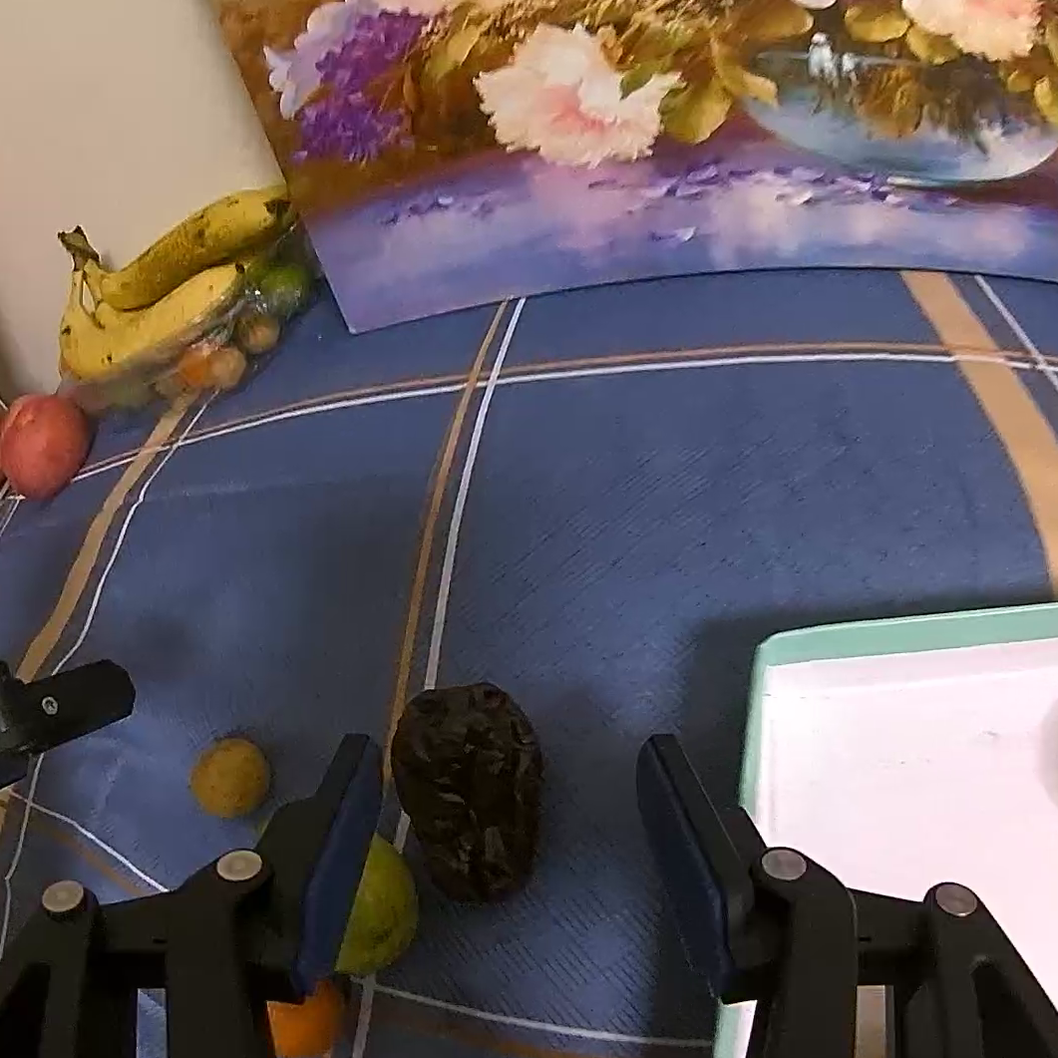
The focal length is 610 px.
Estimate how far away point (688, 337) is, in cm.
22.5
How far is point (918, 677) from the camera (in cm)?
12.8
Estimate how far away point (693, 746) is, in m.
0.15
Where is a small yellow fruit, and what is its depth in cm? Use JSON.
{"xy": [232, 772], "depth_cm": 16.8}
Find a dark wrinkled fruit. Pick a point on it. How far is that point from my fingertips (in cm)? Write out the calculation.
Where the fingertips would meet: pixel (509, 759), depth ≈ 12.9 cm
Dark wrinkled fruit: pixel (465, 750), depth ≈ 13.9 cm
Ahead = object depth − fingertip depth = 13.9 − 12.9 = 1.0 cm
Right of the fingertips ≈ -1.0 cm
Down from the fingertips ≈ 0.1 cm
Distance = √(ahead² + right² + down²) = √(1.0² + (-1.0)² + 0.1²) = 1.4 cm
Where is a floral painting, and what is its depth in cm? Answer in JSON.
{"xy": [498, 102], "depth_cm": 20.7}
